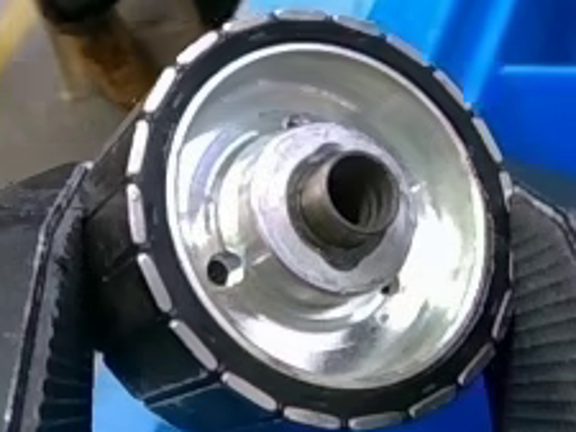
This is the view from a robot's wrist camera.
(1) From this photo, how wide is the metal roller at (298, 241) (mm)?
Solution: 36 millimetres
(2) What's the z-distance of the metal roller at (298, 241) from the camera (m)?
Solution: 0.082 metres
